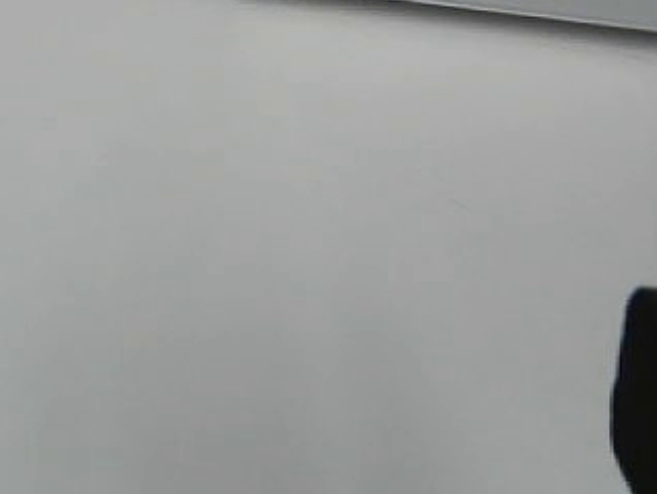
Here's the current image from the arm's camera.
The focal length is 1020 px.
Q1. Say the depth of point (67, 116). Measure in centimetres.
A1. 45.0 centimetres

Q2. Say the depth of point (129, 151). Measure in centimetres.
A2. 44.4 centimetres

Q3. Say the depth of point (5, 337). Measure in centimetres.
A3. 38.3 centimetres

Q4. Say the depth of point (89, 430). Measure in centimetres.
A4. 36.9 centimetres

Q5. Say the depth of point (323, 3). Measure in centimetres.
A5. 51.7 centimetres

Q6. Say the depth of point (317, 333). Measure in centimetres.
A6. 40.8 centimetres

